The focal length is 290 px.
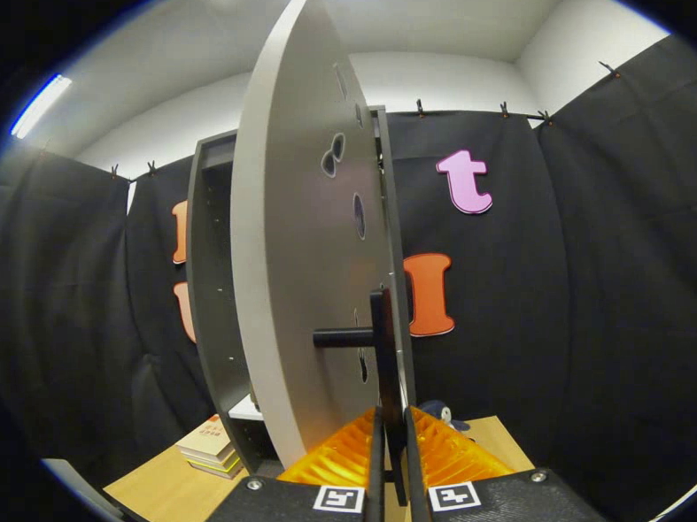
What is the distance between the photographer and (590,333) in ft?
2.308

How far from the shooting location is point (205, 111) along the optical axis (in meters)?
1.451

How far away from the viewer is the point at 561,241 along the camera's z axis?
0.780m

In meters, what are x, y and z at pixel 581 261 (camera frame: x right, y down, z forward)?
(0.797, -0.023, 0.770)

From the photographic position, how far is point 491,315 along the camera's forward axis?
814 millimetres

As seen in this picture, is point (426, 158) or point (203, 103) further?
point (203, 103)

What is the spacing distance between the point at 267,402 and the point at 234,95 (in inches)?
78.66

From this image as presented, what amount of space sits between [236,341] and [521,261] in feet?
2.797

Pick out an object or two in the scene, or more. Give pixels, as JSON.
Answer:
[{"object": "wooden table", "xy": [166, 489]}]

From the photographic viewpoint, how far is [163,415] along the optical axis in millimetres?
845

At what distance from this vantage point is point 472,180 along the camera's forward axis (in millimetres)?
866

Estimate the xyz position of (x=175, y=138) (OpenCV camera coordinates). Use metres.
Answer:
(-1.112, -0.909, 1.433)

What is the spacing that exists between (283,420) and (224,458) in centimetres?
72.5

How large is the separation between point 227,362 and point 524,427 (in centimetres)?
101.5

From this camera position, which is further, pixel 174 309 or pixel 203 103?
pixel 203 103

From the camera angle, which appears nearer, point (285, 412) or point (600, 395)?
point (285, 412)

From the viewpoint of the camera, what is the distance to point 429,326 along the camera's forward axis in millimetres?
841

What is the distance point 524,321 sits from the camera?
786mm
